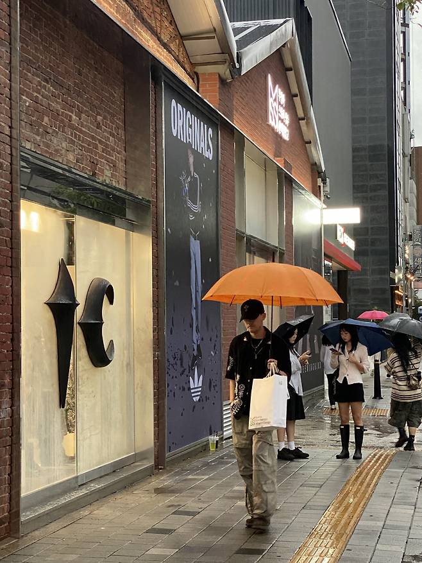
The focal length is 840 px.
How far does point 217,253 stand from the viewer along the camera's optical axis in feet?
40.0

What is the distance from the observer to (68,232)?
8.26 metres

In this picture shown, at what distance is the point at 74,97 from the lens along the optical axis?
8.56 metres

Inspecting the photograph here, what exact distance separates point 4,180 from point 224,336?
22.4ft

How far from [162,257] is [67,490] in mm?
3201

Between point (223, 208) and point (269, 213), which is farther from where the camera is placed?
point (269, 213)

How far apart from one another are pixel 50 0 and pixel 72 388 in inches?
149

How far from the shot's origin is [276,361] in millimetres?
6949

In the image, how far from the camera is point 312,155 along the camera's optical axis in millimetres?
21781

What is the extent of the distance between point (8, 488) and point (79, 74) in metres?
4.39

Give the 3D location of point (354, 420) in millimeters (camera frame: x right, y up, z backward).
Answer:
(1884, -1820, -10977)

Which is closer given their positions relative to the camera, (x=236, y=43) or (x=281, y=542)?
(x=281, y=542)

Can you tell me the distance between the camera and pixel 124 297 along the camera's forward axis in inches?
376

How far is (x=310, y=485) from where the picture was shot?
348 inches

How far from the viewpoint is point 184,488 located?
8664mm

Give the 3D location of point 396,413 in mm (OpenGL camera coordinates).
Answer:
(2639, -1884, -11914)

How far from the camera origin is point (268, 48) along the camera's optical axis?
51.9ft

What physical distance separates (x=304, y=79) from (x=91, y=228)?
454 inches

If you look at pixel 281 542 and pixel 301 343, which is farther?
pixel 301 343

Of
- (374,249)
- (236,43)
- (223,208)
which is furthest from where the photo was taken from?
(374,249)

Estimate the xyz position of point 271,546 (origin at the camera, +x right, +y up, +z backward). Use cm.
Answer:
(46, -200, -630)

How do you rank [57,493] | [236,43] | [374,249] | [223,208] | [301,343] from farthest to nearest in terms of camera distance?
[374,249]
[301,343]
[236,43]
[223,208]
[57,493]

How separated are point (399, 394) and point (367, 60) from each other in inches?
1577
